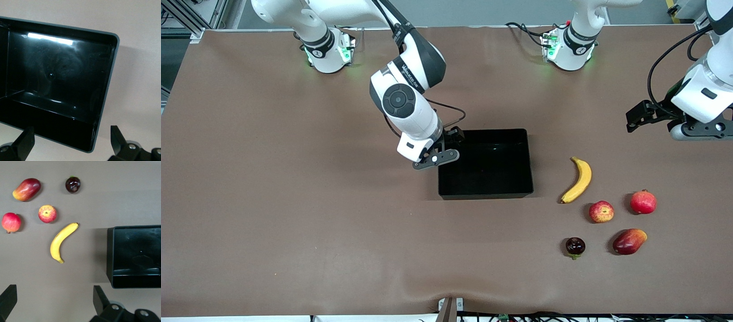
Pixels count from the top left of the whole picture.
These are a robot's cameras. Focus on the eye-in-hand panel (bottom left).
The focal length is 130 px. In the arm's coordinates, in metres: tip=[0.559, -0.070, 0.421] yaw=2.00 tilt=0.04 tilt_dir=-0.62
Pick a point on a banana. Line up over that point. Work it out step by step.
Banana: at (57, 241)
Spot straight below the gripper: (64, 246)
Error right in the image ≈ -0.028 m
Error up in the image ≈ 0.028 m
Image right, in the arm's axes = (cos(yaw), sin(yaw)) = (cos(2.00), sin(2.00)) = (-0.416, 0.909)
Image up, in the arm's axes = (-sin(yaw), cos(yaw)) = (-0.909, -0.416)
Move = error right · image right + error up · image up = -0.028 · (-0.416, 0.909) + 0.028 · (-0.909, -0.416) = (-0.014, -0.037) m
New position = tip + move = (0.559, -0.070) + (-0.014, -0.037) = (0.545, -0.107) m
Distance to move = √((-0.014)² + (-0.037)²) = 0.040 m
Already lined up (within 0.02 m)? 0.040 ≥ 0.02, so no
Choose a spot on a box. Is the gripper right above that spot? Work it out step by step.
Box: at (109, 258)
Spot straight below the gripper: (64, 246)
Error right in the image ≈ 0.185 m
Error up in the image ≈ -0.043 m
Image right, in the arm's axes = (cos(yaw), sin(yaw)) = (cos(2.00), sin(2.00)) = (-0.416, 0.909)
Image up, in the arm's axes = (-sin(yaw), cos(yaw)) = (-0.909, -0.416)
Move = error right · image right + error up · image up = 0.185 · (-0.416, 0.909) + (-0.043) · (-0.909, -0.416) = (-0.038, 0.186) m
New position = tip + move = (0.559, -0.070) + (-0.038, 0.186) = (0.521, 0.116) m
Distance to move = √((-0.038)² + 0.186²) = 0.190 m
Lined up (within 0.02 m)? 0.190 ≥ 0.02, so no
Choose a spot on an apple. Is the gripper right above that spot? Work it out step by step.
Apple: at (47, 214)
Spot straight below the gripper: (64, 246)
Error right in the image ≈ -0.063 m
Error up in the image ≈ 0.137 m
Image right, in the arm's axes = (cos(yaw), sin(yaw)) = (cos(2.00), sin(2.00)) = (-0.416, 0.909)
Image up, in the arm's axes = (-sin(yaw), cos(yaw)) = (-0.909, -0.416)
Move = error right · image right + error up · image up = -0.063 · (-0.416, 0.909) + 0.137 · (-0.909, -0.416) = (-0.098, -0.114) m
New position = tip + move = (0.559, -0.070) + (-0.098, -0.114) = (0.461, -0.184) m
Distance to move = √((-0.098)² + (-0.114)²) = 0.150 m
Lined up (within 0.02 m)? 0.150 ≥ 0.02, so no
